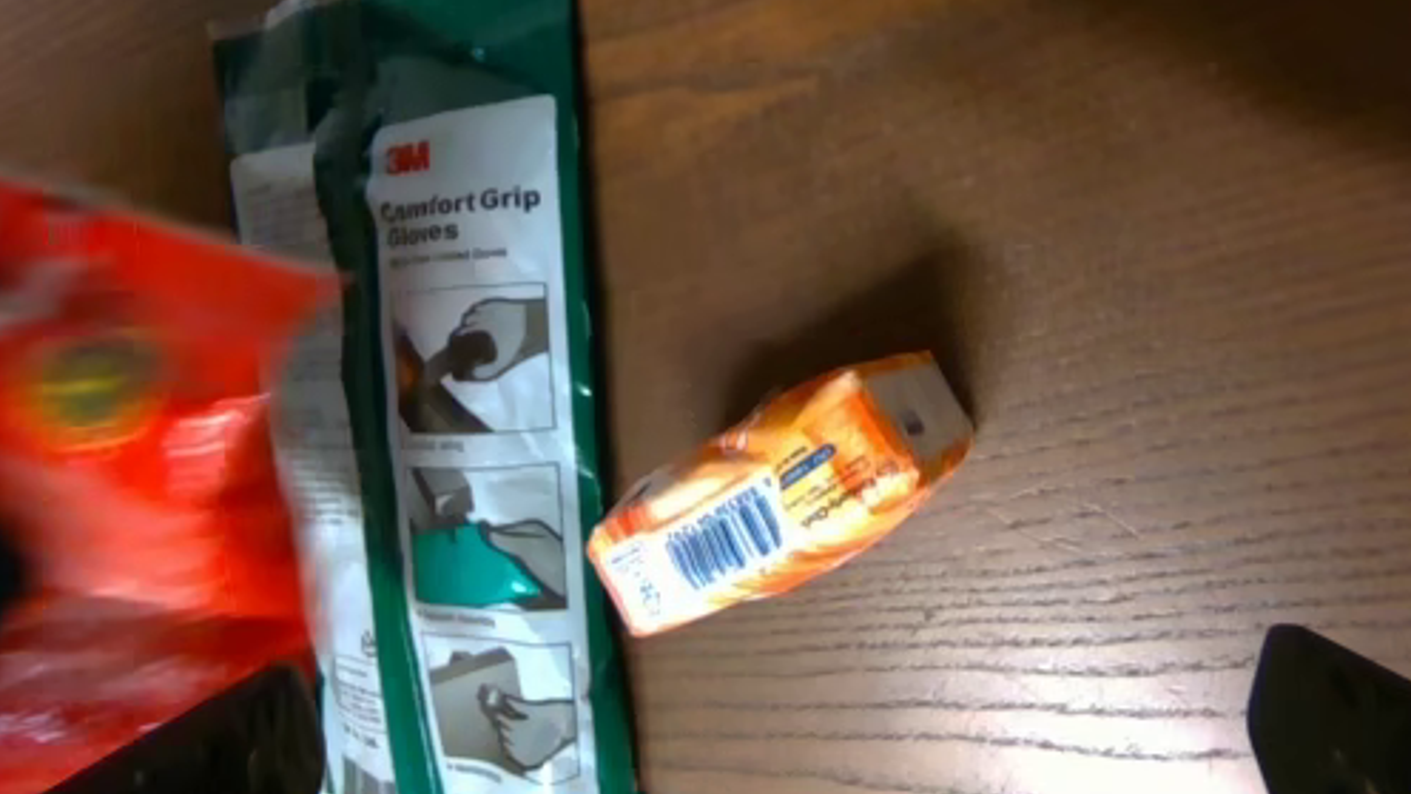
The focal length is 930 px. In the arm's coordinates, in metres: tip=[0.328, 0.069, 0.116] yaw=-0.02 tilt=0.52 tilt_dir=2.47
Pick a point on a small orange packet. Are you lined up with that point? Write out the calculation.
Small orange packet: at (792, 490)
Going straight down, the gripper lands at: (996, 481)
Error right in the image ~ -0.028 m
Error up in the image ~ 0.005 m
Image right, in the arm's axes = (cos(yaw), sin(yaw)) = (cos(-0.02), sin(-0.02)) = (1.000, -0.020)
Image up, in the arm's axes = (-sin(yaw), cos(yaw)) = (0.020, 1.000)
Move = error right * image right + error up * image up = -0.028 * (1.000, -0.020) + 0.005 * (0.020, 1.000) = (-0.028, 0.006) m
Target = tip + move = (0.328, 0.069) + (-0.028, 0.006) = (0.300, 0.075) m
Length of the move = sqrt((-0.028)**2 + 0.006**2) = 0.029 m
Lined up (within 0.02 m)? 0.029 >= 0.02, so no
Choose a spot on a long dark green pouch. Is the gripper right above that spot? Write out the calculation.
Long dark green pouch: at (402, 75)
Going straight down, the gripper lands at: (996, 481)
Error right in the image ~ -0.162 m
Error up in the image ~ 0.100 m
Image right, in the arm's axes = (cos(yaw), sin(yaw)) = (cos(-0.02), sin(-0.02)) = (1.000, -0.020)
Image up, in the arm's axes = (-sin(yaw), cos(yaw)) = (0.020, 1.000)
Move = error right * image right + error up * image up = -0.162 * (1.000, -0.020) + 0.100 * (0.020, 1.000) = (-0.160, 0.103) m
Target = tip + move = (0.328, 0.069) + (-0.160, 0.103) = (0.168, 0.172) m
Length of the move = sqrt((-0.160)**2 + 0.103**2) = 0.190 m
Lined up (within 0.02 m)? 0.190 >= 0.02, so no
